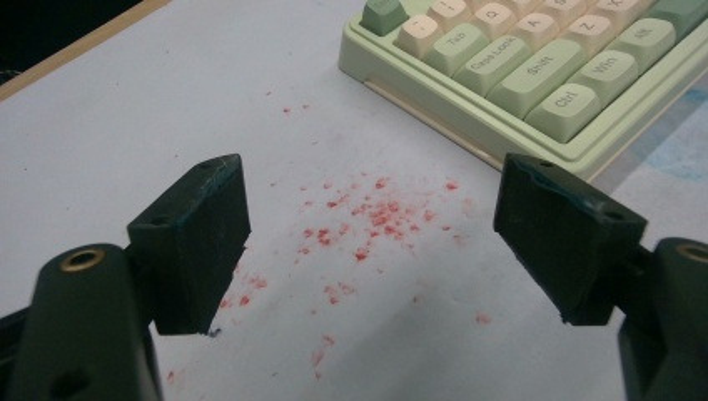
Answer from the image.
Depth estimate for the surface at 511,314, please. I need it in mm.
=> Roughly 127 millimeters from the viewpoint.
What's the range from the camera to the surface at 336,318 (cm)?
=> 14.0 centimeters, roughly.
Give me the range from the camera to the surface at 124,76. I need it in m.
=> Maybe 0.285 meters.
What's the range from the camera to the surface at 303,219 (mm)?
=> Approximately 169 millimeters.
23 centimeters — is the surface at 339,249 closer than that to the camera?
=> yes
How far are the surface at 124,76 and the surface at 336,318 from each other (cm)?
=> Somewhere around 26.9 centimeters.
